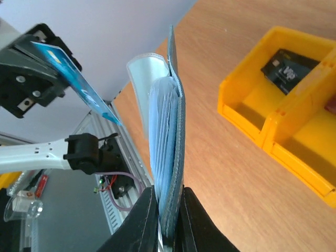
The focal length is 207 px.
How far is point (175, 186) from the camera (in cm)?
7.8
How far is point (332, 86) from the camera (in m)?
0.30
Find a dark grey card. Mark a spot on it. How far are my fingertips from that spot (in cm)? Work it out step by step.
Where the fingertips would meet: pixel (168, 197), depth ≈ 9.5 cm
Dark grey card: pixel (288, 71), depth ≈ 35.2 cm
Ahead = object depth − fingertip depth = 35.2 − 9.5 = 25.7 cm
Right of the fingertips ≈ 20.9 cm
Down from the fingertips ≈ -12.5 cm
Straight-line distance = √(ahead² + right² + down²) = √(25.7² + 20.9² + (-12.5)²) = 35.4 cm
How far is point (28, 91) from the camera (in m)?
0.22
